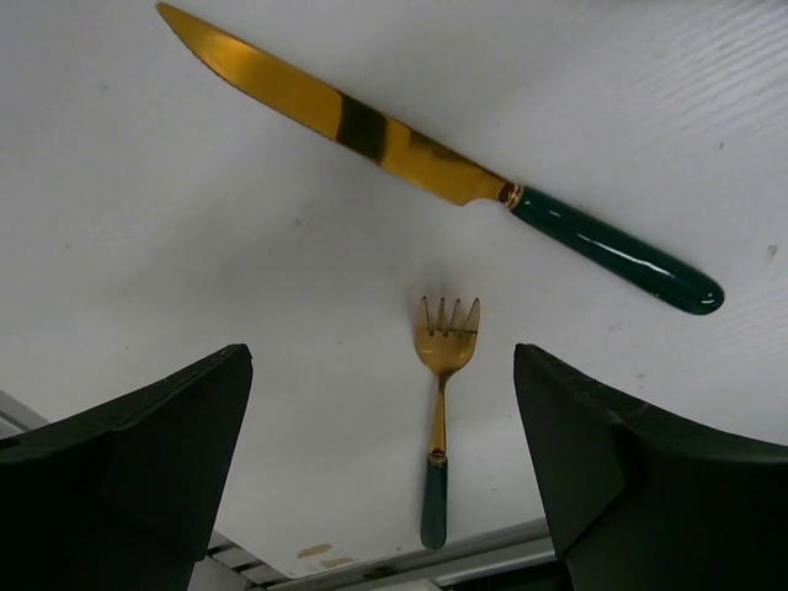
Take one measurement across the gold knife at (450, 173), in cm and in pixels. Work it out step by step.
True size: about 19.0 cm
Endpoints: (177, 36), (716, 307)
Size in the image = sqrt((716 - 177)^2 + (307 - 36)^2) = 603 px
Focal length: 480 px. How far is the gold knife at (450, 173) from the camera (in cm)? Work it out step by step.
Distance from the camera = focal length * true size / size in the image = 480 * 19.0 / 603 = 15.1 cm
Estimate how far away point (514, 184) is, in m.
0.149
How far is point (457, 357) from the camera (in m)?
0.195
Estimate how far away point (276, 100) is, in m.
0.143
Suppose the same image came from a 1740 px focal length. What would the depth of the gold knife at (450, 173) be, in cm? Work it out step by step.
Distance from the camera = focal length * true size / size in the image = 1740 * 19.0 / 603 = 54.8 cm
